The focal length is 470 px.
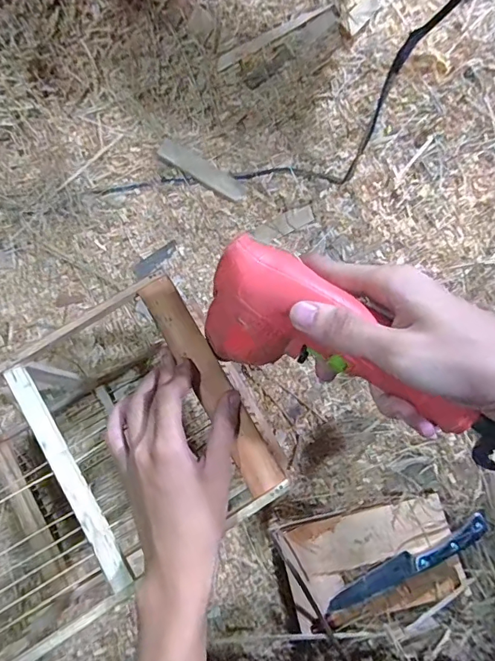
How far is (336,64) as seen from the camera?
66.1cm

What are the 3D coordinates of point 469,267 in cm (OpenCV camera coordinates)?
(28.4, -8.1, 59.6)

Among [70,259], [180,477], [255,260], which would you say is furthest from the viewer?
[70,259]

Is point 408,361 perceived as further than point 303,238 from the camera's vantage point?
No

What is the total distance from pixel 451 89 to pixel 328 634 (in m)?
0.724

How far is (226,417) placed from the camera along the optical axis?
1.192 feet

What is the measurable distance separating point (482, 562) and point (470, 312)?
0.433 meters

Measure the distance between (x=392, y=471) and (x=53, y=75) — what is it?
0.699 metres

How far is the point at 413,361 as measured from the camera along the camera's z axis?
0.228 metres

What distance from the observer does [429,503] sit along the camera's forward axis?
0.545 m

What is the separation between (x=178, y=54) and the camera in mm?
675

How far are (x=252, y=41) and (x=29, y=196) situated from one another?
1.276ft

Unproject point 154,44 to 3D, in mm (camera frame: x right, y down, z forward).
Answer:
(-133, -411, 670)

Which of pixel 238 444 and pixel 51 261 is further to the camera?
pixel 51 261

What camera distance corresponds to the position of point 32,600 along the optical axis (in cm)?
53.8

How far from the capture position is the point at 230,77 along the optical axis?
0.687 meters

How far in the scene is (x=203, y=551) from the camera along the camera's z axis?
1.037 feet

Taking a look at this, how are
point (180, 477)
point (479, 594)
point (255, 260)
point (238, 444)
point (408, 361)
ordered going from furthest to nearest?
1. point (479, 594)
2. point (238, 444)
3. point (180, 477)
4. point (255, 260)
5. point (408, 361)

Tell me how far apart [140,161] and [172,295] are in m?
0.348

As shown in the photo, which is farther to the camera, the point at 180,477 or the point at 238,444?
the point at 238,444

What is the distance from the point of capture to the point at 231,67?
68.6cm

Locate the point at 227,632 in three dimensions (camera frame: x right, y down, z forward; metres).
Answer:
(-0.023, 0.351, 0.543)

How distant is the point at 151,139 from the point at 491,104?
478 millimetres
